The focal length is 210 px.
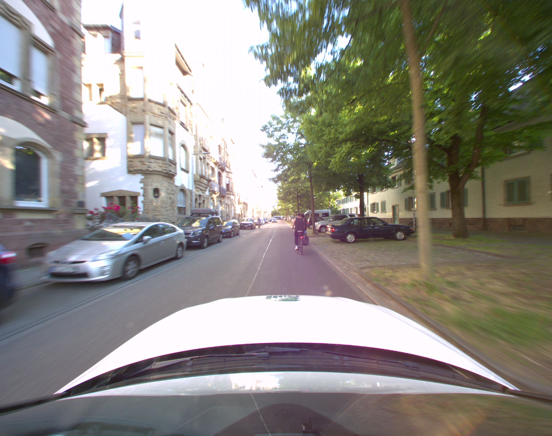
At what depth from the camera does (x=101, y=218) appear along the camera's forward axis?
10.8 meters

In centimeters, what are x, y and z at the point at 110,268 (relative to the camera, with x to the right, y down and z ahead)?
(-400, 121, 487)

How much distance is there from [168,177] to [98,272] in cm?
1106

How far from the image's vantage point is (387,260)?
6879 millimetres

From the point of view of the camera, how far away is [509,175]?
12346 millimetres

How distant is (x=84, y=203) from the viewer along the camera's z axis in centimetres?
821

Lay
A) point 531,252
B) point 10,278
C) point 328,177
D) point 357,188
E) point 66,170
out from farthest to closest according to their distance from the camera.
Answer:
point 357,188, point 328,177, point 66,170, point 531,252, point 10,278

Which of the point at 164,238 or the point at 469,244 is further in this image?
the point at 469,244

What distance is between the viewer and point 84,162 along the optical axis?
8.24 m

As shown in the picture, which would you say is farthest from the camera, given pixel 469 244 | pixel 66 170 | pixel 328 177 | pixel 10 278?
pixel 328 177

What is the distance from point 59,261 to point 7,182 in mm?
3629

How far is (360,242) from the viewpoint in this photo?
1149cm

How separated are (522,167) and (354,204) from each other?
33407 mm

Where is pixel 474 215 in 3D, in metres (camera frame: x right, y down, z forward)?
(13.79, -0.08, 14.67)

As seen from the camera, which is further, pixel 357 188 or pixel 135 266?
pixel 357 188

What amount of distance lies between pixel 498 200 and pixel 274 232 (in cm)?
1730

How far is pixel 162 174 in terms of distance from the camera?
1380 cm

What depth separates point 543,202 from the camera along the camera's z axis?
10784mm

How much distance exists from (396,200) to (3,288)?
28.1 meters

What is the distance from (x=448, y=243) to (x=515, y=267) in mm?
4077

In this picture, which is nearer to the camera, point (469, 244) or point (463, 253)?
point (463, 253)

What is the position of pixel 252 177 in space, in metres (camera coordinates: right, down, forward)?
(-7.56, -10.87, 57.27)

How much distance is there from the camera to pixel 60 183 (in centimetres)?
734
